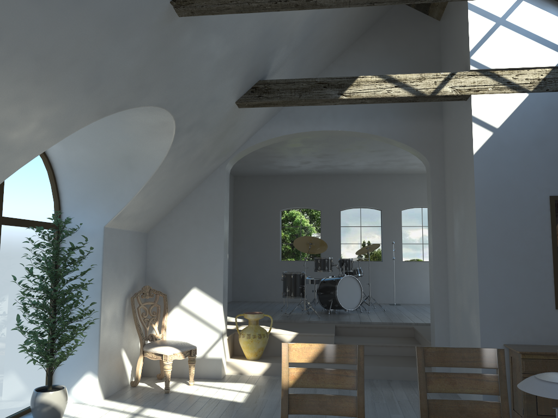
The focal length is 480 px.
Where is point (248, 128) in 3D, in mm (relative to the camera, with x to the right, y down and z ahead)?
(-376, -988, 5898)

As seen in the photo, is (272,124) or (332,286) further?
(332,286)

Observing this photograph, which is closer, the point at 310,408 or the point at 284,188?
the point at 310,408

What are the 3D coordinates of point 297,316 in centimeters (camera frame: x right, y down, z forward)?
(31, 184, 825)

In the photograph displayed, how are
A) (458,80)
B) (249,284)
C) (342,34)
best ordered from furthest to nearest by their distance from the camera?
1. (249,284)
2. (342,34)
3. (458,80)

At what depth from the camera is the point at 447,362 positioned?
2.65 m

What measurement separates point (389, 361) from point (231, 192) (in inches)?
238

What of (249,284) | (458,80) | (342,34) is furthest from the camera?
(249,284)

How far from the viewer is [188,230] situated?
20.4ft

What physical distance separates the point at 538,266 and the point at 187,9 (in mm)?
3763

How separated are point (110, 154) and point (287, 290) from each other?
15.8 feet

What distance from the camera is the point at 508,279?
177 inches

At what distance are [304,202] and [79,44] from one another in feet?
28.6

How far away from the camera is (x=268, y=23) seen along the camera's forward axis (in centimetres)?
421

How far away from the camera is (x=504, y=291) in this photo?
4.49 metres

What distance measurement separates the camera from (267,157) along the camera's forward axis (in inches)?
368

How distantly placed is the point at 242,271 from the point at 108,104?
8152 millimetres

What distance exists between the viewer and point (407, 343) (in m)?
6.79

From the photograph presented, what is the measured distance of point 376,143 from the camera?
8200 millimetres

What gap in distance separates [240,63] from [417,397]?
393cm

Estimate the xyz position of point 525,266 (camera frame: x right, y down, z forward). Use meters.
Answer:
(2.29, 0.54, 4.49)

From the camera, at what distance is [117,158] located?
193 inches

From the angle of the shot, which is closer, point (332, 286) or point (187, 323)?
point (187, 323)
